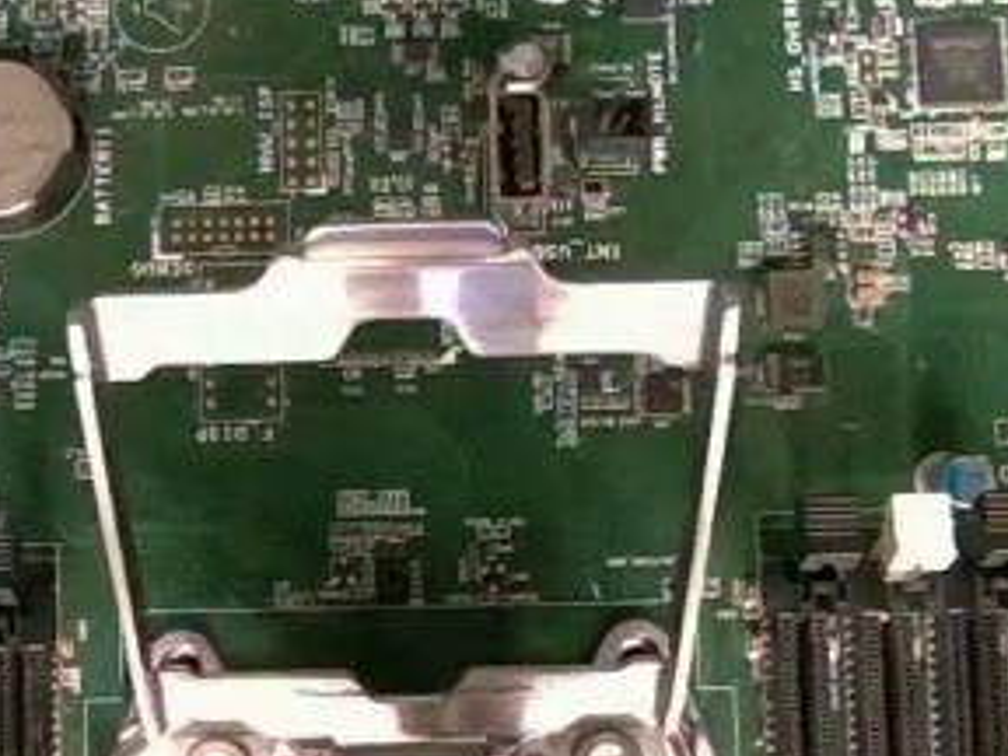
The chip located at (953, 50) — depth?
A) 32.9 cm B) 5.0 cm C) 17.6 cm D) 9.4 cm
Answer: C)
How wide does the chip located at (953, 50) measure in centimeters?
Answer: 1.2 cm
